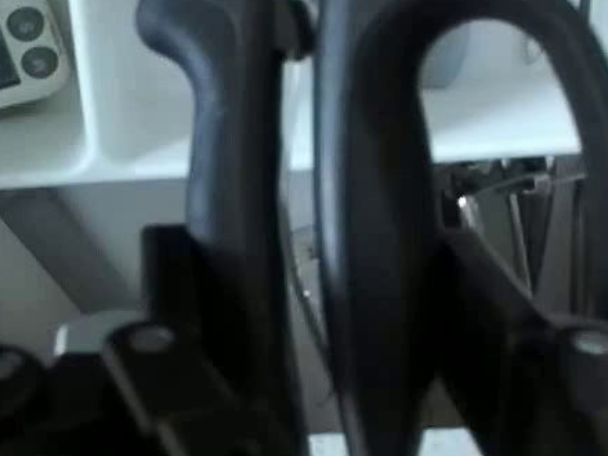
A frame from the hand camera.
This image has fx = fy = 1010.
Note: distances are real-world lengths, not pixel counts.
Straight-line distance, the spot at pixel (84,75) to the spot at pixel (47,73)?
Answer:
About 0.027 m
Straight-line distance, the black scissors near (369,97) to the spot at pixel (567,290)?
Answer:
About 0.251 m
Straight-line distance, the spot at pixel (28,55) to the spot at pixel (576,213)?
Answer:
About 0.199 m
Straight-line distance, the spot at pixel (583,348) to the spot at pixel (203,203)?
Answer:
About 0.059 m
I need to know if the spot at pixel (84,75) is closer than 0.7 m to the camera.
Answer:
Yes
